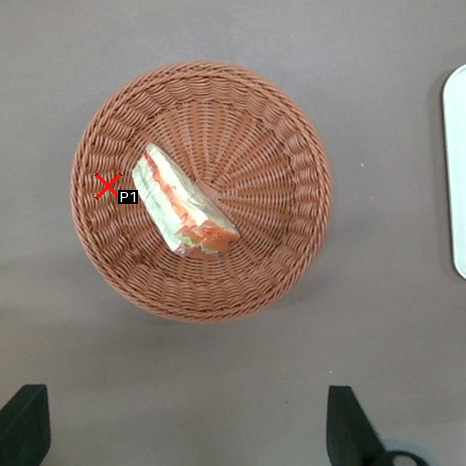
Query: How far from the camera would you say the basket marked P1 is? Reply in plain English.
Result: It's 56.3 centimetres away.
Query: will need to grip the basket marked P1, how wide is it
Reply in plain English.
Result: Somewhere near 29.2 centimetres.
